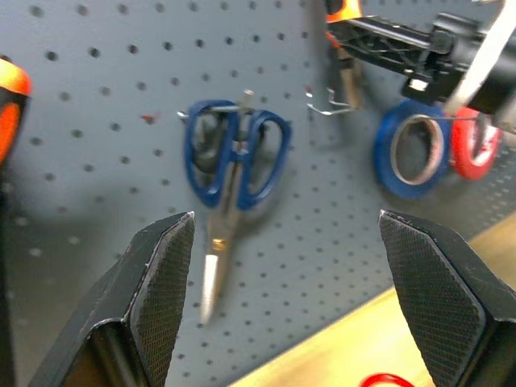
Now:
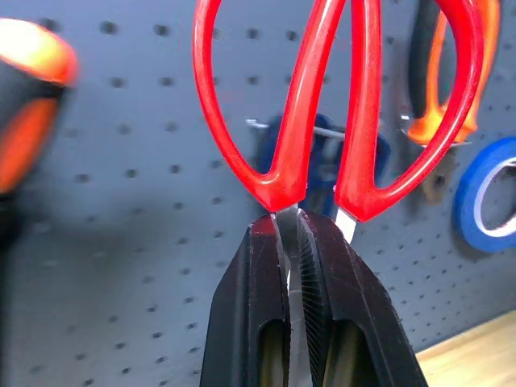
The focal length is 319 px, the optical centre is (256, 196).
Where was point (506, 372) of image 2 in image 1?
hidden
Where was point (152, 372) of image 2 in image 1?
hidden
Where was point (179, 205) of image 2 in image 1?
[134, 190]
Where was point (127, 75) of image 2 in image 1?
[73, 90]
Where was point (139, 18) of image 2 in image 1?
[74, 45]
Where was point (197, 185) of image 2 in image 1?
[145, 172]
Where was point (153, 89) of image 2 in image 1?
[95, 98]
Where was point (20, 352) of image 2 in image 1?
[19, 334]
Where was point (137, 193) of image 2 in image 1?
[96, 183]
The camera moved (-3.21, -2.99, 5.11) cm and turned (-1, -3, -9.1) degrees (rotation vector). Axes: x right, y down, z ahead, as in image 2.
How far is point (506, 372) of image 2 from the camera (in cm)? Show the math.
Same point in image 1: hidden, so can't triangulate
Depth by eye ≈ 34.3 cm
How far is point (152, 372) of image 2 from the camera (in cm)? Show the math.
Same point in image 1: hidden, so can't triangulate
Depth by eye ≈ 25.5 cm
